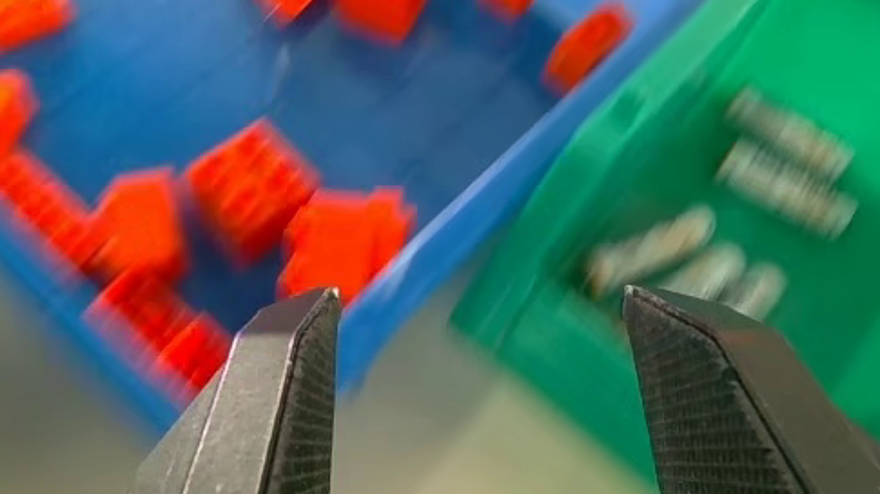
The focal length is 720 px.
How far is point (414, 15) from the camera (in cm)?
28.8
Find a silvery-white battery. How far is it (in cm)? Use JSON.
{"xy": [753, 171], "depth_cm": 26.9}
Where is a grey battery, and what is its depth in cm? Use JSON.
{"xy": [616, 264], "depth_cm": 24.1}
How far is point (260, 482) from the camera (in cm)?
6.2
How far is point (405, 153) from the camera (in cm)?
26.6
